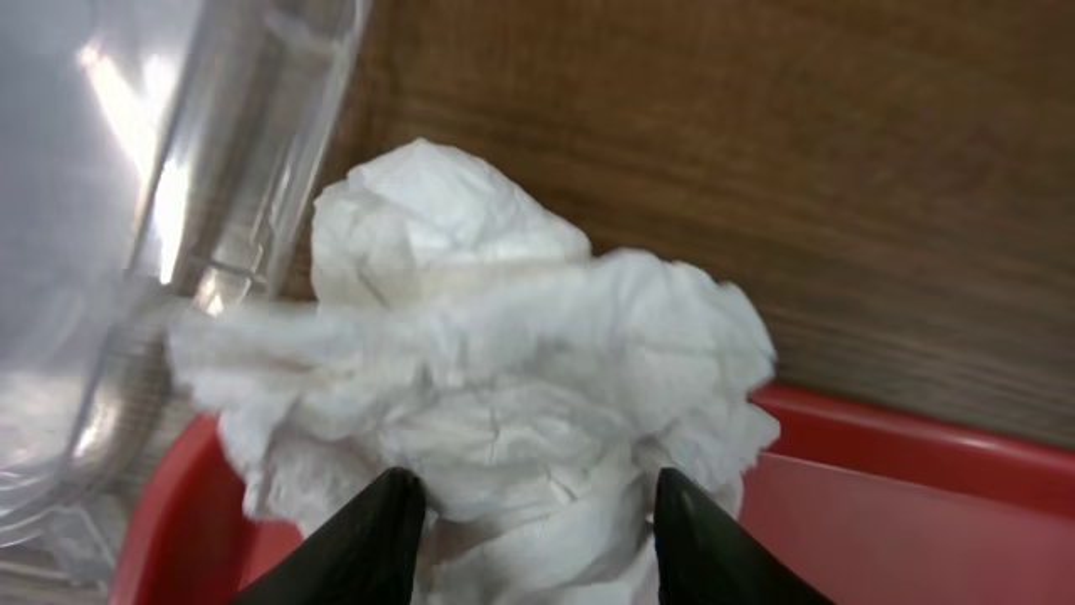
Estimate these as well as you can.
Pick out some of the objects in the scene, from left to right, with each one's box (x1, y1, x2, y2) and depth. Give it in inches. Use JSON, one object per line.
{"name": "clear plastic container", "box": [0, 0, 368, 551], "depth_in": 3.9}
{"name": "red plastic tray", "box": [109, 385, 1075, 605], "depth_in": 4.6}

